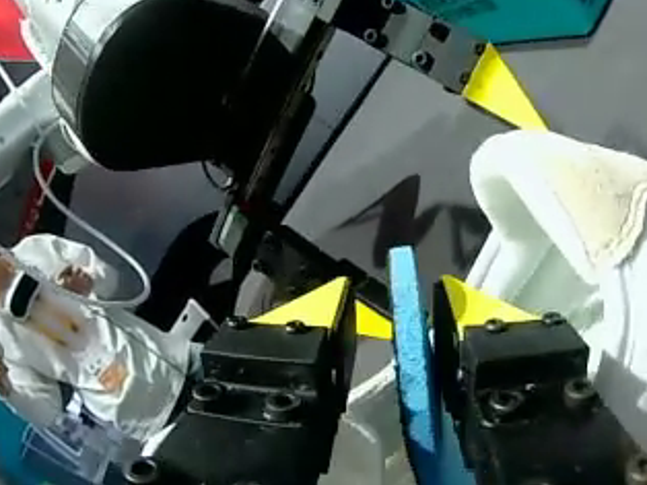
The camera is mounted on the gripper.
(1) When you look at this photo, can you tell me which of the two, the spot at pixel (526, 38) or the spot at pixel (128, 376), is positioned farther away from the camera that took it?
Options: the spot at pixel (526, 38) | the spot at pixel (128, 376)
Solution: the spot at pixel (128, 376)
(2) What's the camera depth reading for the spot at pixel (604, 244)?
Options: 5.2 cm | 7.4 cm | 10.5 cm
Solution: 7.4 cm
(3) How far from the spot at pixel (573, 162) is the spot at pixel (635, 279)?
Options: 2.9 cm | 0.8 cm | 1.6 cm
Solution: 2.9 cm
(4) Quick one: the spot at pixel (371, 358) nearer the lens than the spot at pixel (573, 162)?
Options: No | Yes
Solution: No
(5) What is the depth value of the spot at pixel (330, 15)?
Options: 13.8 cm | 6.7 cm | 28.7 cm
Solution: 13.8 cm
(6) How far does the camera sit from the spot at pixel (635, 279)?
Options: 3.3 cm | 15.3 cm | 32.9 cm | 7.2 cm
Solution: 7.2 cm
